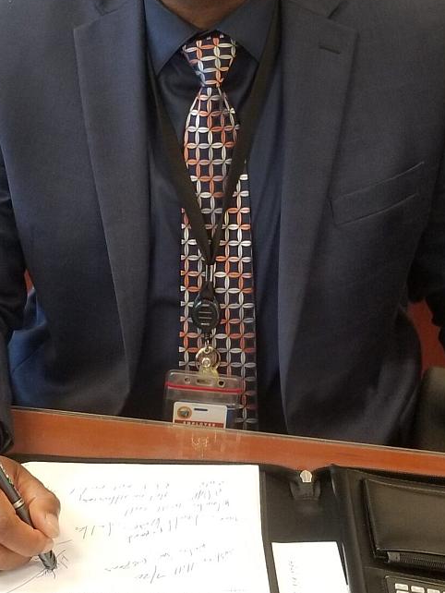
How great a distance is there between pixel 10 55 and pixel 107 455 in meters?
0.63

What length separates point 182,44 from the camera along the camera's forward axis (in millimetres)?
1355

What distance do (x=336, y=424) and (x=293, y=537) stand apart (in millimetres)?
469

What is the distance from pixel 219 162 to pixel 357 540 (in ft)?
2.01

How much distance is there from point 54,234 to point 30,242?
42 mm

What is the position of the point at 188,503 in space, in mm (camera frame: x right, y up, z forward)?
(-34, -203, 977)

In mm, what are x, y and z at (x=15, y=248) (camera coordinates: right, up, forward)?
(-297, 68, 1391)

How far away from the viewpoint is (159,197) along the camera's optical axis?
133 centimetres

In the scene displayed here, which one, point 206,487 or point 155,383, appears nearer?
point 206,487

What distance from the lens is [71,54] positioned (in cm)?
137

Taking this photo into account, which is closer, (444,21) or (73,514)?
(73,514)

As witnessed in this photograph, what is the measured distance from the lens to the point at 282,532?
0.94 metres

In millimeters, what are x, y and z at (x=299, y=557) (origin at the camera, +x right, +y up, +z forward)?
(69, -235, 909)

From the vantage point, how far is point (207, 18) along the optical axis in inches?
53.9

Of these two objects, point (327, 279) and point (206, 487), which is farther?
point (327, 279)

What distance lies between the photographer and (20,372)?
57.8 inches

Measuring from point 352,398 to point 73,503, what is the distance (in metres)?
0.55

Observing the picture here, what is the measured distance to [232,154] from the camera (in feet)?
4.40

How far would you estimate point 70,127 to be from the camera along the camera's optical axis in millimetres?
1343

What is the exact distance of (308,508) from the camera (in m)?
0.98

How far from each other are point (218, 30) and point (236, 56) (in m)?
0.04
